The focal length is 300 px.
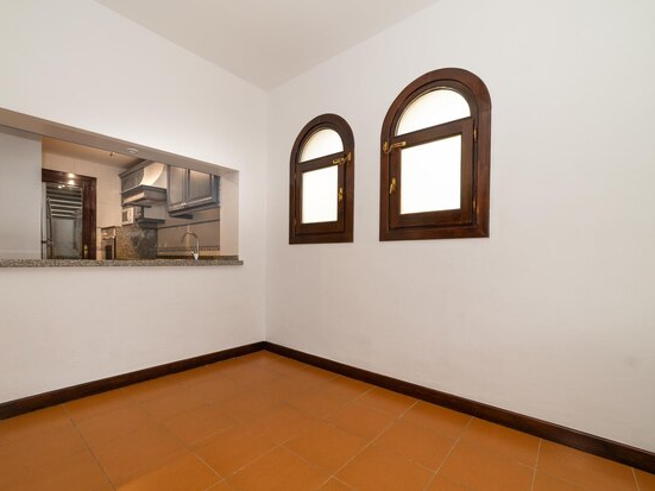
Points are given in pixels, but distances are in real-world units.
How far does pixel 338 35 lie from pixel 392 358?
2764 millimetres

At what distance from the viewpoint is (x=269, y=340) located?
342 cm

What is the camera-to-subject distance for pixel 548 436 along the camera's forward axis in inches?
69.3

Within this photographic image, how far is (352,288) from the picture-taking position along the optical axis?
8.83ft

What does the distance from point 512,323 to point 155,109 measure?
3.20 meters

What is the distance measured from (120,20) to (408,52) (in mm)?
2294

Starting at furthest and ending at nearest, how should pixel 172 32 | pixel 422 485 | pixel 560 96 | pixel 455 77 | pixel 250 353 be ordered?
pixel 250 353, pixel 172 32, pixel 455 77, pixel 560 96, pixel 422 485

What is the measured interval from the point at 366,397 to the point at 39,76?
3.22 meters

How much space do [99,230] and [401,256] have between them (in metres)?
5.42

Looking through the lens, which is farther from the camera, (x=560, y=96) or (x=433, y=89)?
(x=433, y=89)

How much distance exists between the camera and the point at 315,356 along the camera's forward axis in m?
2.95

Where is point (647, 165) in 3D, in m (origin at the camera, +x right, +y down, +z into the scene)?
(1.61, -0.40, 1.55)

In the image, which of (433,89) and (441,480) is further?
(433,89)

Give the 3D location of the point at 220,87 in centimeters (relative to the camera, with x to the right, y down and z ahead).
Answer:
(-111, -163, 304)

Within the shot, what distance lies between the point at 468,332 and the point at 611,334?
705 mm

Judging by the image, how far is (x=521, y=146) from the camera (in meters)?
1.89

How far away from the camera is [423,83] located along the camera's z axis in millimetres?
2264

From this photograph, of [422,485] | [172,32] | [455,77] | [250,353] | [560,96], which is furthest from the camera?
[250,353]

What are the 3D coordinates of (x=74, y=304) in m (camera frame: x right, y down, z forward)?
(-1.86, 0.44, 2.13)

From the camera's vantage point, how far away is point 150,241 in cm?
551

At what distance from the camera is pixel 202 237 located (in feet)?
15.1

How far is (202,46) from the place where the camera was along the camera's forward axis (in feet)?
8.89

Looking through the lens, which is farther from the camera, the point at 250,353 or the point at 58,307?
the point at 250,353
